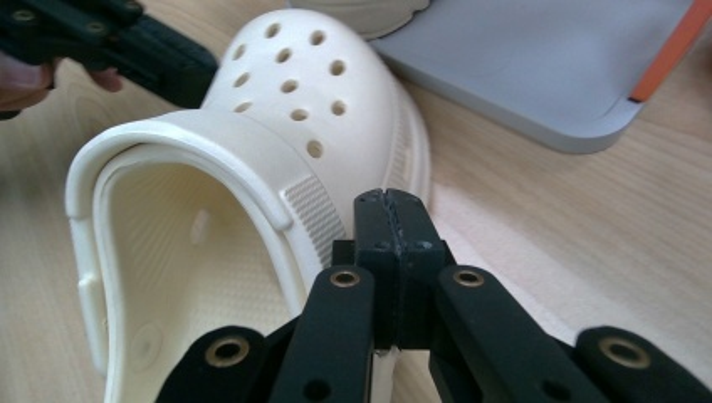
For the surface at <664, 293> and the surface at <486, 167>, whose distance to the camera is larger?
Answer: The surface at <486, 167>, I'd say.
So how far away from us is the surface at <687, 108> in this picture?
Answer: I'd say 168 millimeters.
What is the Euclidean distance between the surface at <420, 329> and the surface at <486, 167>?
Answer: I get 122 millimeters.
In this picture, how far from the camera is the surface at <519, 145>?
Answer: Roughly 182 millimeters.
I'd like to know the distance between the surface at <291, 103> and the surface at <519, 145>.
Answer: About 115 millimeters.
